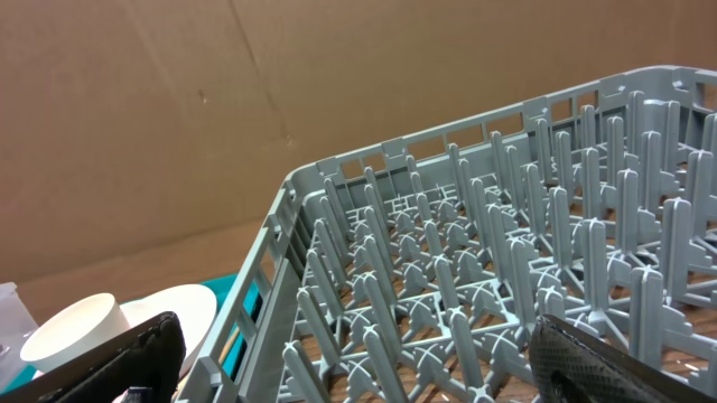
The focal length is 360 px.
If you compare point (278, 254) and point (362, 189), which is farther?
point (362, 189)

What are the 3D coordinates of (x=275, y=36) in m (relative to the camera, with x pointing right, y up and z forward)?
(-0.117, 0.239, 0.527)

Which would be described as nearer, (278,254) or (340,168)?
(278,254)

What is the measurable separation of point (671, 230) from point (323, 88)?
451mm

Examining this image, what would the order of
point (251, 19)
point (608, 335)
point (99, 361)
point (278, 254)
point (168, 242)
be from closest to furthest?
point (99, 361), point (608, 335), point (278, 254), point (251, 19), point (168, 242)

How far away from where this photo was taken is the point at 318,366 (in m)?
0.31

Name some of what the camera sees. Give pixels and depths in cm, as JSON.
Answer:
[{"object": "cardboard wall", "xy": [225, 112], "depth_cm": 57.8}, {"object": "white cup", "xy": [74, 330], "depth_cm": 31.7}]

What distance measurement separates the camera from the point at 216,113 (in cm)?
58.0

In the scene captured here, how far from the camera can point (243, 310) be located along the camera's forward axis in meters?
0.28

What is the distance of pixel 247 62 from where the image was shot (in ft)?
1.78

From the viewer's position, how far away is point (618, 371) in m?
0.07

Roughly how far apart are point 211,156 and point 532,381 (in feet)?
1.81

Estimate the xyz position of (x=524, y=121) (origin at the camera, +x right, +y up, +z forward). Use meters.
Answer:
(0.216, 0.100, 0.461)

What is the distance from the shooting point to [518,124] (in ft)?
1.66

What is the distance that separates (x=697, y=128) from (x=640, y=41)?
21.8cm

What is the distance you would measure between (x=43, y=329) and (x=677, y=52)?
0.85m

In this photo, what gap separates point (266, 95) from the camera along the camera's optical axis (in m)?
0.56

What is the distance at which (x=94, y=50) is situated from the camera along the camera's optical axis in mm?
543
